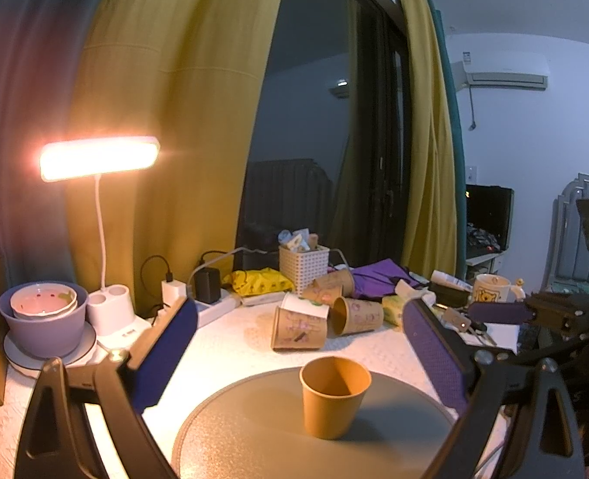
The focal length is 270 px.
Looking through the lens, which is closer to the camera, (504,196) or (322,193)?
(322,193)

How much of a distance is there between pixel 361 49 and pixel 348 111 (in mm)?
410

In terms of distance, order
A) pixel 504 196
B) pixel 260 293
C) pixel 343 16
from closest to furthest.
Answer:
pixel 260 293 < pixel 343 16 < pixel 504 196

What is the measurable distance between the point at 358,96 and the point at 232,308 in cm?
119.8

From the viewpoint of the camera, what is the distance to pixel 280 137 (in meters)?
0.862

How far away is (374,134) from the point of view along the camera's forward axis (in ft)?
3.860

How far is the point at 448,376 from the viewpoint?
0.071 meters

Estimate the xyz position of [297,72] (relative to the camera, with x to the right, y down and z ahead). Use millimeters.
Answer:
(9, -636, 875)

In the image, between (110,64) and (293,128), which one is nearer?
(110,64)

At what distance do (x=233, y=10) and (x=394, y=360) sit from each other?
2.385ft

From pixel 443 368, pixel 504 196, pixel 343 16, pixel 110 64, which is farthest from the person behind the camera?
pixel 504 196

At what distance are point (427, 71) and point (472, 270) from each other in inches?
42.64

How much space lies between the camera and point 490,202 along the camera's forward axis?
1.507m

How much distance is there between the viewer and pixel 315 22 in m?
0.881

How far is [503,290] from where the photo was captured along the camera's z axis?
465 millimetres

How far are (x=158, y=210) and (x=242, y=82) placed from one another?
0.295m

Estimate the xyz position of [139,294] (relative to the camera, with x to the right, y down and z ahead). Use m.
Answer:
(-0.295, 0.107, 0.436)

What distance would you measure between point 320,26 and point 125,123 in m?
1.041

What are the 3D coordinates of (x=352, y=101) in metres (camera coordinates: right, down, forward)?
(0.291, -0.690, 1.190)

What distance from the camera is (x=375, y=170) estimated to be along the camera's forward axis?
3.914 feet

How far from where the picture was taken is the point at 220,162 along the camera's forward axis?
0.487 meters

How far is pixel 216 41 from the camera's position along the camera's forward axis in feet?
1.309

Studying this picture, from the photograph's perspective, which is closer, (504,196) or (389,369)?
(389,369)
